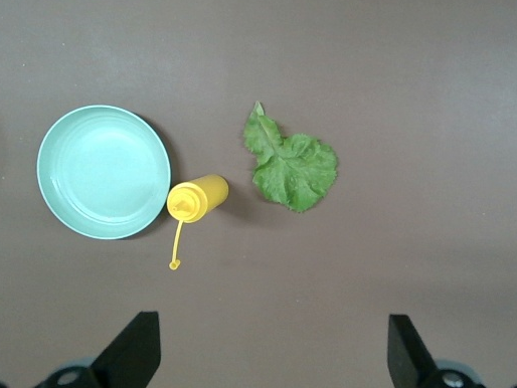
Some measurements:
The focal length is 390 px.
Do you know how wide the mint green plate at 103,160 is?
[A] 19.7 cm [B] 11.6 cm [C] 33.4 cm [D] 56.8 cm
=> [A]
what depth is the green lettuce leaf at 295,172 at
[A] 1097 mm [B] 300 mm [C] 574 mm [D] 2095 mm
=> [C]
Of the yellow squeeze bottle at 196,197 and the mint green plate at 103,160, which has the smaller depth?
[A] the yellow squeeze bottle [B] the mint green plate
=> [A]
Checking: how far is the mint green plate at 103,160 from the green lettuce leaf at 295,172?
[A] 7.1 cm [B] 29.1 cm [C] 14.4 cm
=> [B]
